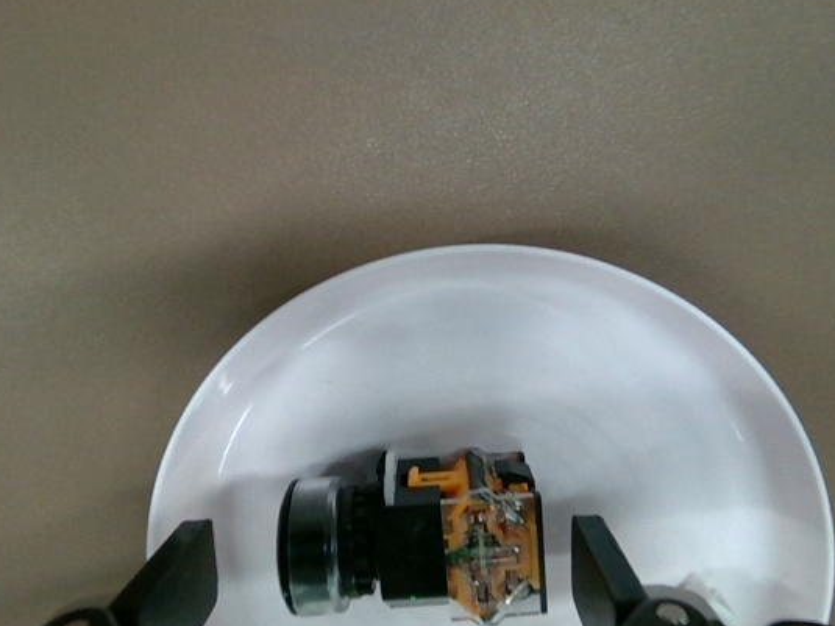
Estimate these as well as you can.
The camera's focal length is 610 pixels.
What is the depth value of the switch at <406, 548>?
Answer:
5.9 in
